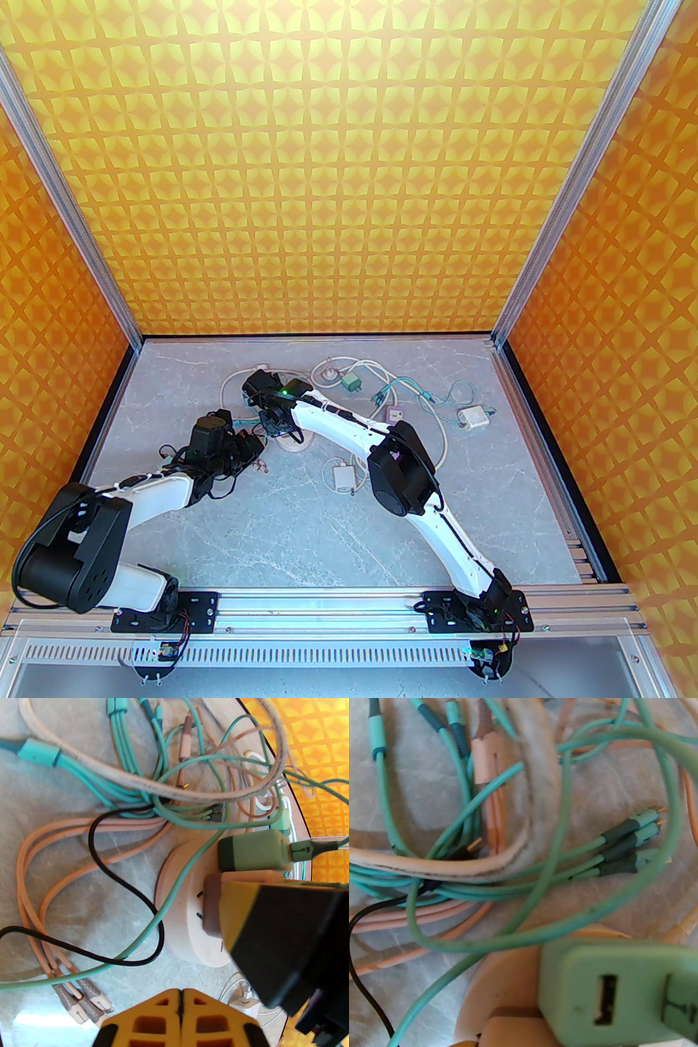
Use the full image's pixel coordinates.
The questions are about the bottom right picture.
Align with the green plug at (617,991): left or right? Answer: The green plug at (617,991)? right.
